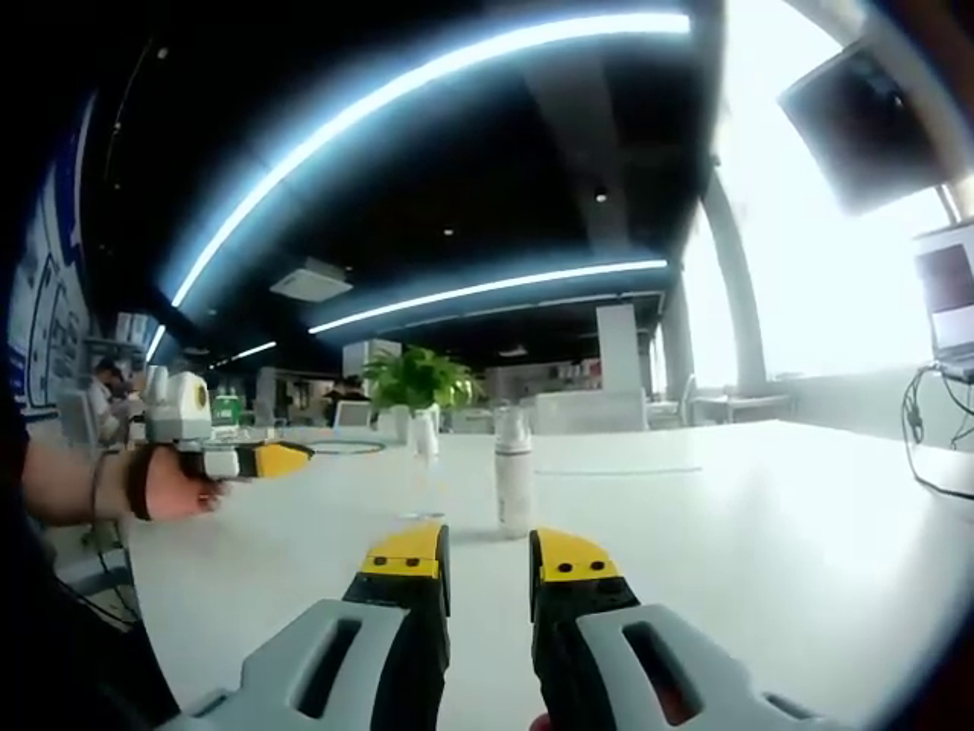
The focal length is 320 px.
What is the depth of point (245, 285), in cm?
332.3
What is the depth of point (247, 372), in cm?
454.6
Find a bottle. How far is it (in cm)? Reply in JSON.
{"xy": [512, 448], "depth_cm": 28.3}
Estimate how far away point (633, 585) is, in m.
0.168
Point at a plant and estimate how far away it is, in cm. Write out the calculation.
Location: (417, 379)
Endpoints: (415, 348), (424, 406)
Apparent size = sqrt((424 - 415)**2 + (406 - 348)**2) = 59 px
Physical size ~ 18.1 cm
Depth = focal length * physical size / apparent size = 320 * 18.1 / 59 = 98.2 cm
